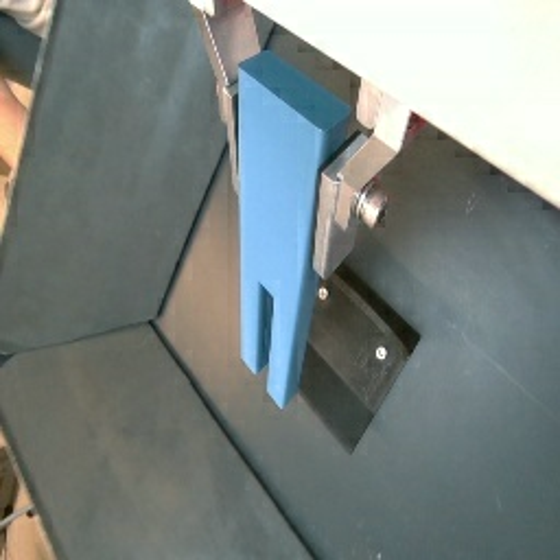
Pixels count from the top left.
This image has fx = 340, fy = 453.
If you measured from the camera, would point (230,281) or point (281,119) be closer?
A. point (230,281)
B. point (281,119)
B. point (281,119)
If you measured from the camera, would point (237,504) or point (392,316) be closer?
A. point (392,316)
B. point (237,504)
A. point (392,316)
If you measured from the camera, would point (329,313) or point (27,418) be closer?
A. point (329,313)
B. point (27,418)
A. point (329,313)
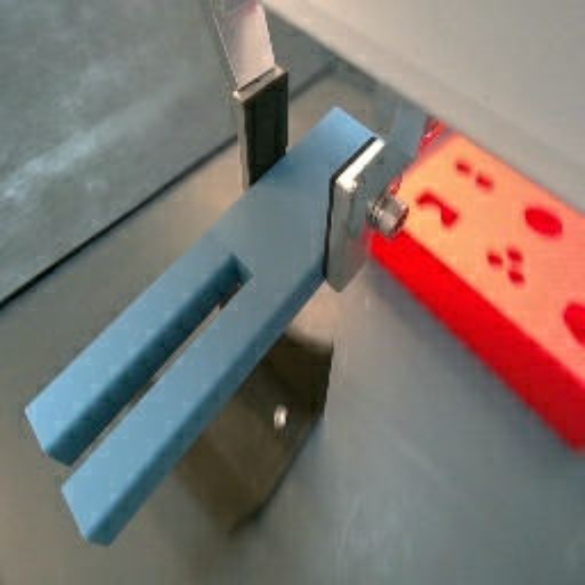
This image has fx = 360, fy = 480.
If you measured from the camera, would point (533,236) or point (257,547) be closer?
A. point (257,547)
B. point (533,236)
A. point (257,547)
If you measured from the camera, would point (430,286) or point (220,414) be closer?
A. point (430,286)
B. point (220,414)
B. point (220,414)
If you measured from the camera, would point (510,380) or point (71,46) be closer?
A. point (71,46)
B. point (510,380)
B. point (510,380)
